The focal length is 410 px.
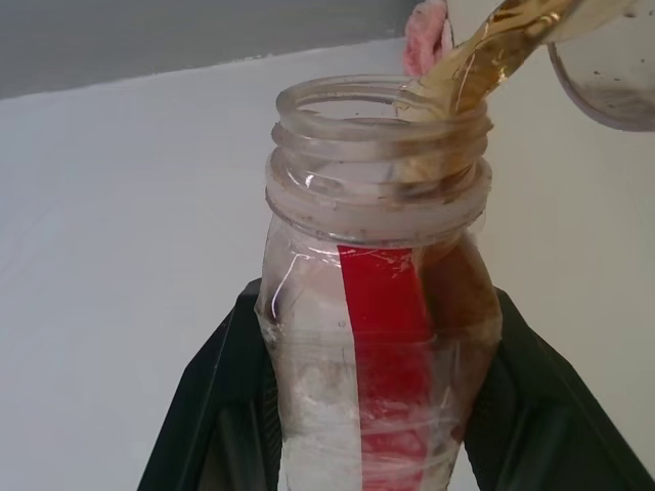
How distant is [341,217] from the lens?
6.4 cm

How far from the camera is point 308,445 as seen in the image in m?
0.075

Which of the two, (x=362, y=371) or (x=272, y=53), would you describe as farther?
(x=272, y=53)

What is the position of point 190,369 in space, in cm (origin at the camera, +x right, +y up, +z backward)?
(-2.2, -2.0, -6.6)

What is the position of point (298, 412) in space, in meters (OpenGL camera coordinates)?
(-0.005, -0.029, -0.071)

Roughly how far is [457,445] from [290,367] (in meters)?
0.036

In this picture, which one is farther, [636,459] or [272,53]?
[272,53]

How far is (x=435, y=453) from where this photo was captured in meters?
0.073

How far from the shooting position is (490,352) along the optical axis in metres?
0.065

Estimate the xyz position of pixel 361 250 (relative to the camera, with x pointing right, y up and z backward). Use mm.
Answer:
(5, 0, -65)

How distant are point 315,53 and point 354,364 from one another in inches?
34.60

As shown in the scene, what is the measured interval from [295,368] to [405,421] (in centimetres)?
2.1

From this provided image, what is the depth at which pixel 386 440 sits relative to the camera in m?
0.071

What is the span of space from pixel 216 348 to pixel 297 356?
0.045 ft

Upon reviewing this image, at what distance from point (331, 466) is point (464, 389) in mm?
31

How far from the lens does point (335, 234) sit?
6.5cm

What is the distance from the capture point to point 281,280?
0.070 m

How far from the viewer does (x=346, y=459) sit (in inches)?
2.97

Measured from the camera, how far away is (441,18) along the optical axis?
609 millimetres
